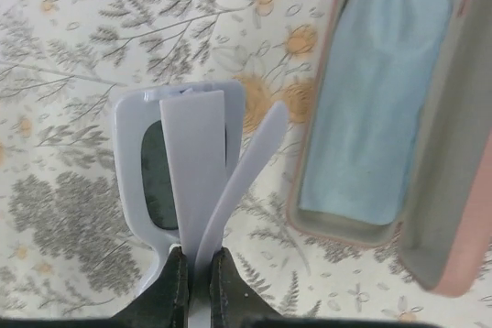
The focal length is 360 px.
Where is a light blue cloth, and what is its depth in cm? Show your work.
Pixel: (391, 30)
Edges: (322, 85), (420, 109)
Span in the image = sqrt((420 - 322)^2 + (109 - 85)^2) = 101 px
Physical span ≈ 6.1 cm
Distance = focal length * physical span / span in the image = 360 * 6.1 / 101 = 21.7 cm
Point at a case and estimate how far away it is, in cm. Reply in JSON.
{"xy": [446, 213], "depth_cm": 17.3}
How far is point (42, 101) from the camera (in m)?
0.30
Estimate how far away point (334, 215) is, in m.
0.25
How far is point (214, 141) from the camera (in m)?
0.12
